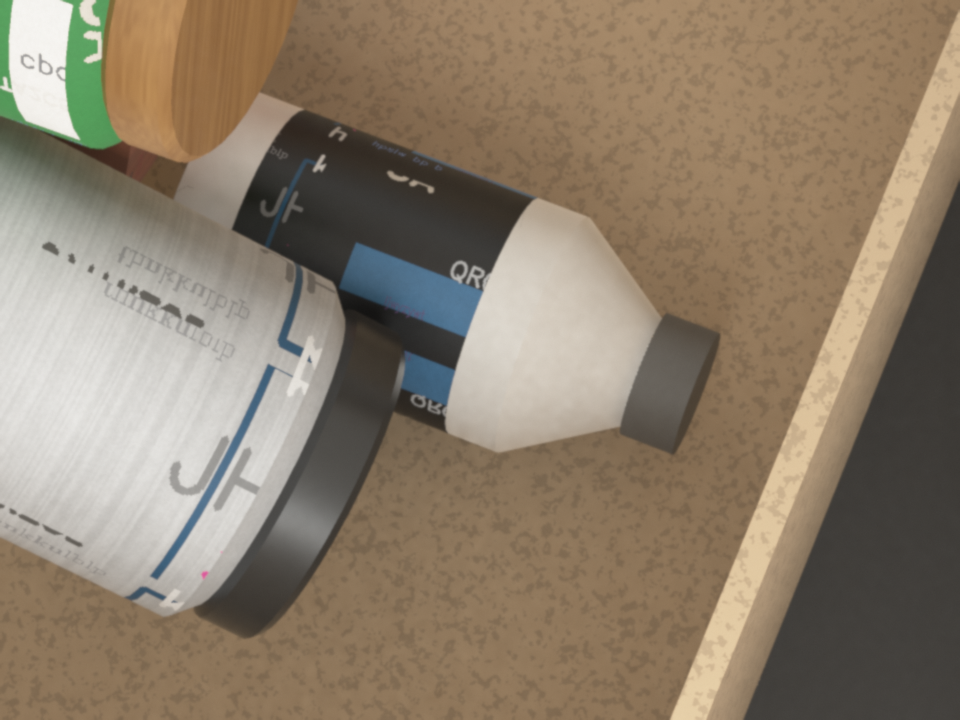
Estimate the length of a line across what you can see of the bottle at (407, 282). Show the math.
Actual size ~ 12.8 cm
Edge pixels: (176, 193), (701, 395)
Apparent size = sqrt((701 - 176)**2 + (395 - 193)**2) = 563 px
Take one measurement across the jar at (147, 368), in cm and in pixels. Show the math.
Actual size ~ 8.0 cm
Edge pixels: (51, 561), (220, 224)
Apparent size = sqrt((220 - 51)**2 + (561 - 224)**2) = 377 px
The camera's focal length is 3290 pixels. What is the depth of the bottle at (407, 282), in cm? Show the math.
Distance from the camera = focal length * actual size / apparent size = 3290 * 12.8 / 563 = 74.8 cm
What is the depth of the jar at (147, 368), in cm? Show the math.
Distance from the camera = focal length * actual size / apparent size = 3290 * 8.0 / 377 = 69.8 cm
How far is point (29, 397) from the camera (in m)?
0.667
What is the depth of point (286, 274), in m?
0.699
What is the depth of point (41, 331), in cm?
66.6
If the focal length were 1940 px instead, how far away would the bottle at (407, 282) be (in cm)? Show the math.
Distance from the camera = focal length * actual size / apparent size = 1940 * 12.8 / 563 = 44.1 cm
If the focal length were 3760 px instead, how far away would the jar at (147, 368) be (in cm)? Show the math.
Distance from the camera = focal length * actual size / apparent size = 3760 * 8.0 / 377 = 79.8 cm
